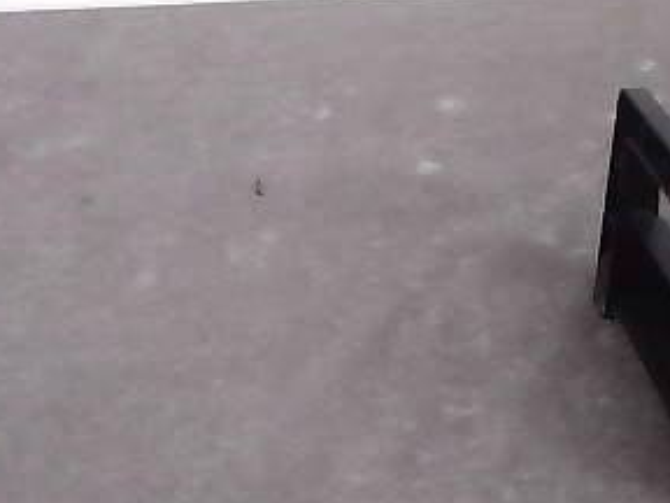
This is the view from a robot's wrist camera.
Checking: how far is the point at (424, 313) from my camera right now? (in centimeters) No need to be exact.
38 centimeters.
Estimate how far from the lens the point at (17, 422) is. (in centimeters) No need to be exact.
33 centimeters.
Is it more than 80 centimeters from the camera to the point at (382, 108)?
No.
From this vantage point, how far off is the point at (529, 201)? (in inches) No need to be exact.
18 inches.
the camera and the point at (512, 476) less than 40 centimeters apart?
Yes.
